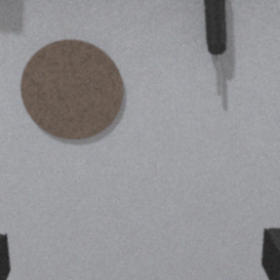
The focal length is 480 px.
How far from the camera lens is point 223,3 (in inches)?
16.48

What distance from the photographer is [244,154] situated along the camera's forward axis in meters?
0.483

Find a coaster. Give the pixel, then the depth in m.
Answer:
[71, 89], 0.457 m

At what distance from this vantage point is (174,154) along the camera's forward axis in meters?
0.483

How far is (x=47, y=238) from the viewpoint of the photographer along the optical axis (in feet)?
1.694

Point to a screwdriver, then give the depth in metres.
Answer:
[216,21], 0.422 metres

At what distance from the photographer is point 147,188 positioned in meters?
0.496

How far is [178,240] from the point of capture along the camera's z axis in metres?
0.516

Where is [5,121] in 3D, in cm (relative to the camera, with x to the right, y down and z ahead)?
(-13.1, -1.8, 47.3)

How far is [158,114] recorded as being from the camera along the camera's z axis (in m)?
0.469

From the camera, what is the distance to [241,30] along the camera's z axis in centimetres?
44.2
